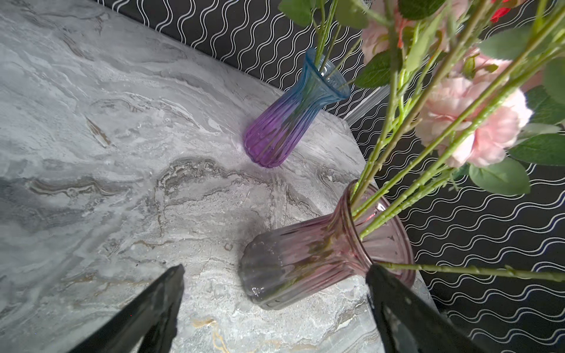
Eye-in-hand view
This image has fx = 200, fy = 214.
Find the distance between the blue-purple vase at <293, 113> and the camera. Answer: ~14.2 inches
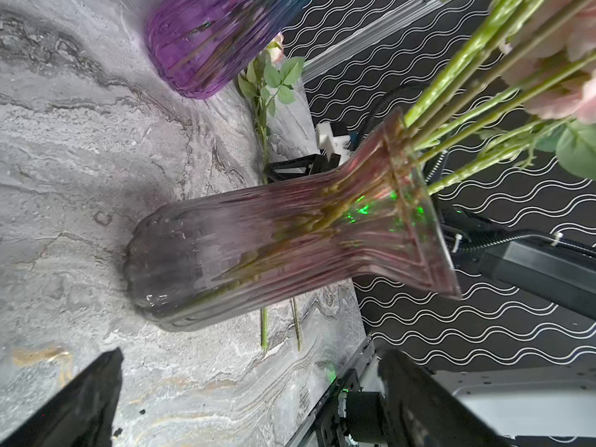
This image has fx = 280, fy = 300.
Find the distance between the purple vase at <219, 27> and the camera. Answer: ~10.7 inches
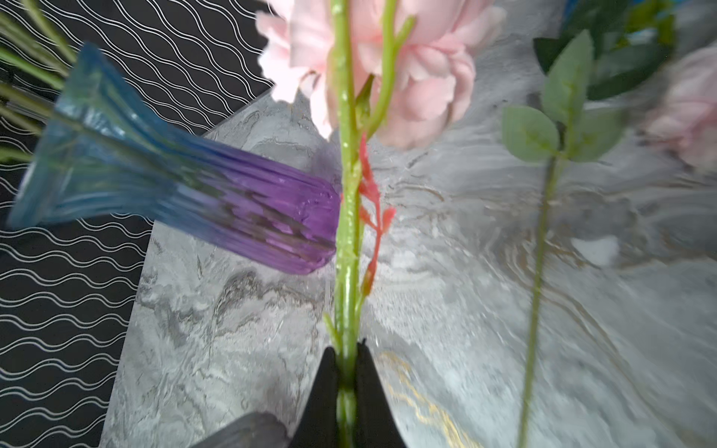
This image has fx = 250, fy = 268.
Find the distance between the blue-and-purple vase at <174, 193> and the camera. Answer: ~6.7 inches
